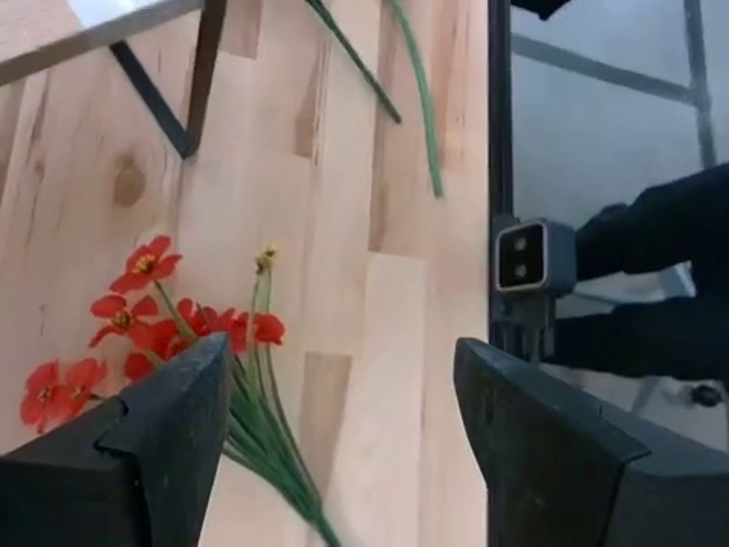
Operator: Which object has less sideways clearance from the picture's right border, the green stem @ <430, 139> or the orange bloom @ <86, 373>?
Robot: the green stem
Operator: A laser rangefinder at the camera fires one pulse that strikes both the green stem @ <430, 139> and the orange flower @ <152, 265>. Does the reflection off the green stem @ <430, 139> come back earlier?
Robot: no
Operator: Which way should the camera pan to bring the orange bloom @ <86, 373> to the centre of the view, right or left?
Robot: left
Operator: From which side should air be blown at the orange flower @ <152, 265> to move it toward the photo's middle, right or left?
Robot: left
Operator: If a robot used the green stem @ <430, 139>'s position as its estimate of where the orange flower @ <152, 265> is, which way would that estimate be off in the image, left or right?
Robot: right
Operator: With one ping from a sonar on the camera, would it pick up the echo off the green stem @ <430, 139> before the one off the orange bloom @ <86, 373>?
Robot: no
